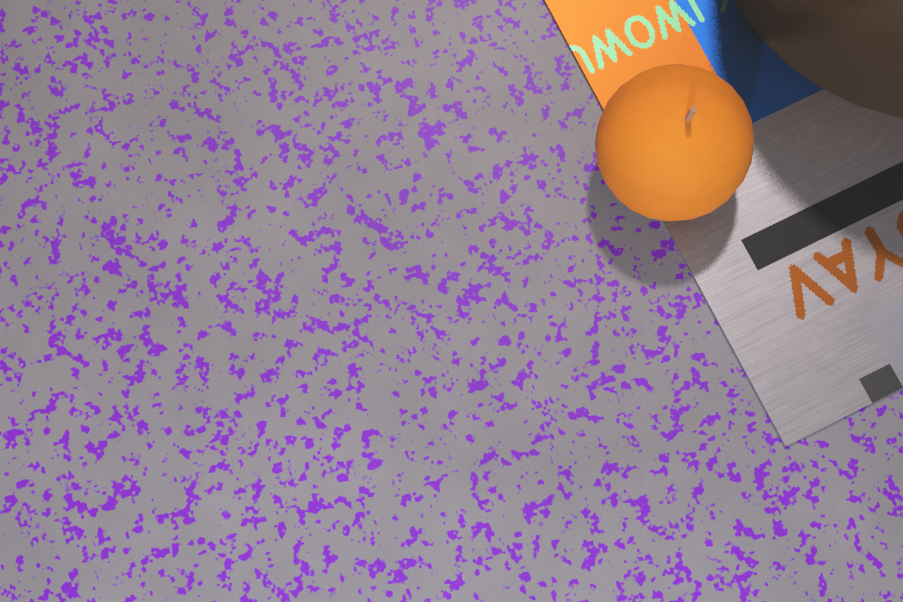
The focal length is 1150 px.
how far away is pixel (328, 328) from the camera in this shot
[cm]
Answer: 47.9 cm
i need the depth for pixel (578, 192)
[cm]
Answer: 49.0 cm
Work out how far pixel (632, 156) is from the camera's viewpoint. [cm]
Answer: 44.0 cm
